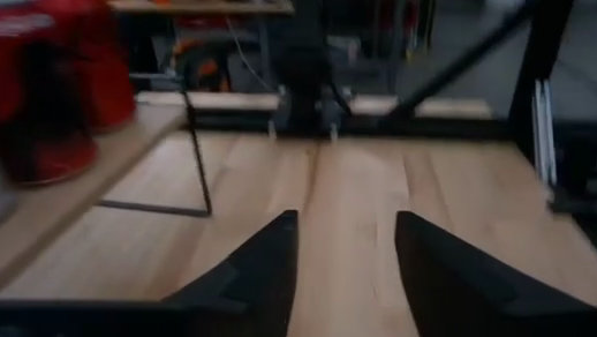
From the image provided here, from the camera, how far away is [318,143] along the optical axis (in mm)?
630

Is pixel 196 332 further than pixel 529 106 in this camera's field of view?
No

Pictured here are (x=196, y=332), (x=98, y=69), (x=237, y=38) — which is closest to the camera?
(x=196, y=332)

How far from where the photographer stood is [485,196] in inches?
19.22

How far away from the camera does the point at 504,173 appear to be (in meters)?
0.533

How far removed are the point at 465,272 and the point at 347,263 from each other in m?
0.341

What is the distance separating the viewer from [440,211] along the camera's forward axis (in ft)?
1.528

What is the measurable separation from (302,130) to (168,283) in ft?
1.138

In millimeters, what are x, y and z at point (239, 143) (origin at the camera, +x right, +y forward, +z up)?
(-100, 644, 42)

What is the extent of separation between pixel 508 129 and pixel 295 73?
37.0cm

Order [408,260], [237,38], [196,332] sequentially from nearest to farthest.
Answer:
[196,332] → [408,260] → [237,38]

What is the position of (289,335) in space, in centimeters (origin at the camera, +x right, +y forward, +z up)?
(-0.7, 32.8, -14.6)

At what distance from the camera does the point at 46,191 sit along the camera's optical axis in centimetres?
27.4

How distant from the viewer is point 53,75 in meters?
0.255

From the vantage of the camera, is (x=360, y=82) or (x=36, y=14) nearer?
(x=36, y=14)

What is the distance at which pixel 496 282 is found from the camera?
6.4 centimetres

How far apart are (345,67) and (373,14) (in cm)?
51.5

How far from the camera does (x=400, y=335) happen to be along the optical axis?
1.058 feet

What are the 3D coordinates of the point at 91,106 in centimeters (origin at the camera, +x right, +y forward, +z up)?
(-17.0, 31.4, 5.1)

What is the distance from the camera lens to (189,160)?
598mm

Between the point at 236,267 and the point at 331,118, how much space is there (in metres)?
0.600

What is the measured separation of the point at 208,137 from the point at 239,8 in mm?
2211
